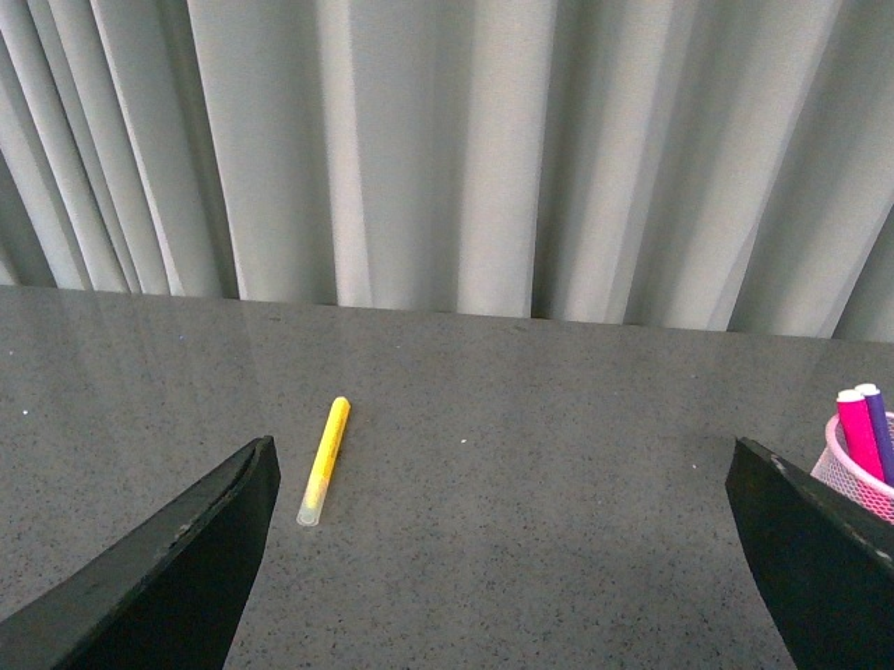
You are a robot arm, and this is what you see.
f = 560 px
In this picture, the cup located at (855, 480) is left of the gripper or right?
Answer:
right
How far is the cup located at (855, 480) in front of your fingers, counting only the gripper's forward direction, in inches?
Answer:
6.9
